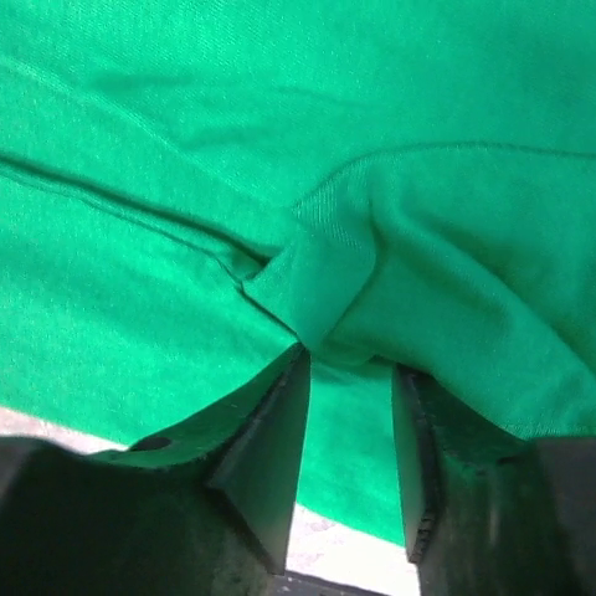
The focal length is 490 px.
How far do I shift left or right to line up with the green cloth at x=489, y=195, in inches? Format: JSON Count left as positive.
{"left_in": -1.3}
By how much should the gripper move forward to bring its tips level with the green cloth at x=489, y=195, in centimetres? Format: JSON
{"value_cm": 0.9}
